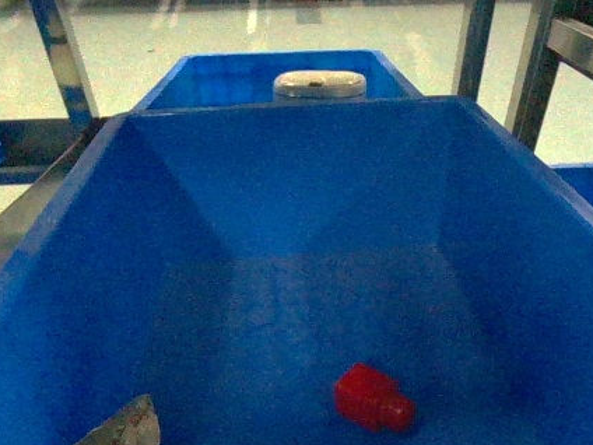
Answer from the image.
Looking down the gripper's axis, the fingertips are behind the red block at pixel (369, 399) by 24.0 centimeters.
